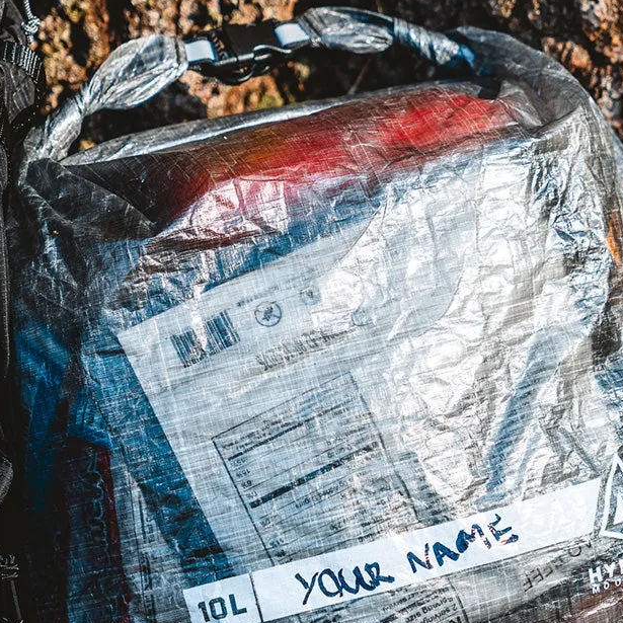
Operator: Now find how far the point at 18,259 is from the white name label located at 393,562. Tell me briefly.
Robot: Approximately 20.2 cm.
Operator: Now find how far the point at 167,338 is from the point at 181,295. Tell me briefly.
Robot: Approximately 1.9 cm.
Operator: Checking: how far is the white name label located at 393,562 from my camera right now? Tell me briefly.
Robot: Estimated at 55.4 cm.
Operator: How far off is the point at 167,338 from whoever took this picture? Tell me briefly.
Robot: Depth: 55.3 cm.
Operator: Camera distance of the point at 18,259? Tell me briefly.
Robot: Depth: 57.8 cm.
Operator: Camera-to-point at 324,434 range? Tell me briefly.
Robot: Close to 55.4 cm.
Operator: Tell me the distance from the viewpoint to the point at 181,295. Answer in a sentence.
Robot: Its depth is about 55.8 cm.
